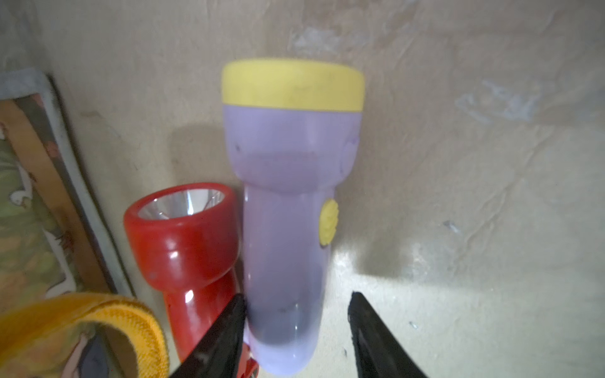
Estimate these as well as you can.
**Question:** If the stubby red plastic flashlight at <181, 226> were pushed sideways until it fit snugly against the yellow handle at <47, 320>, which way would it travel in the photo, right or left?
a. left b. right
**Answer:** a

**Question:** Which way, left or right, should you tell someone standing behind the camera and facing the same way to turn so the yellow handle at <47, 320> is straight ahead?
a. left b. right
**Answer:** a

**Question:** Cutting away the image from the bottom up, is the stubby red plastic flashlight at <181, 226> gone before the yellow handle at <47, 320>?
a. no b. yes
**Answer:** a

